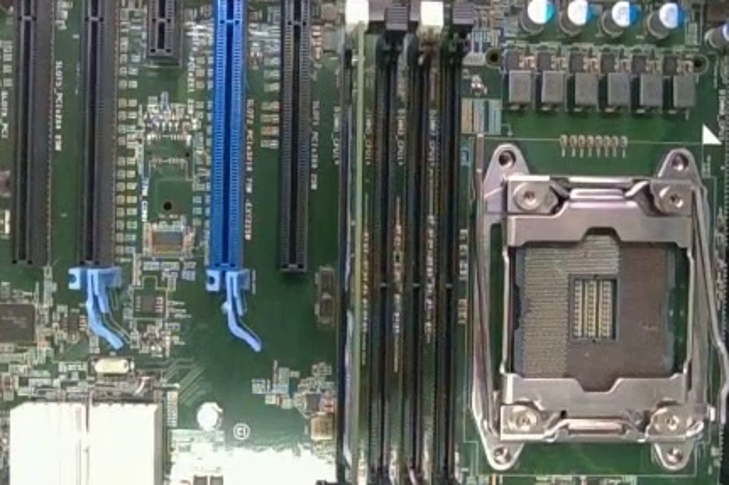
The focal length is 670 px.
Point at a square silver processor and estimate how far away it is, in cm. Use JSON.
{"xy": [601, 342], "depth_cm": 21.0}
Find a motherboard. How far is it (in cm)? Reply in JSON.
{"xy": [254, 147], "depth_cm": 21.1}
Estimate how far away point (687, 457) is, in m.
0.212
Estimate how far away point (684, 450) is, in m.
0.212
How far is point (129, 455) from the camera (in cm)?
20.2
